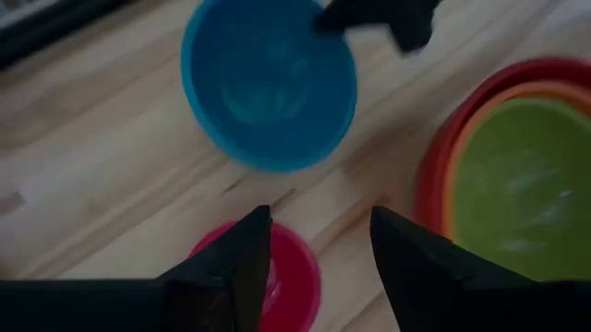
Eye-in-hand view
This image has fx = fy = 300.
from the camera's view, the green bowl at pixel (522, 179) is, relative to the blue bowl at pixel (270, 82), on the right.
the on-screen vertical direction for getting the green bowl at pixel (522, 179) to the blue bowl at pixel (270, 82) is up
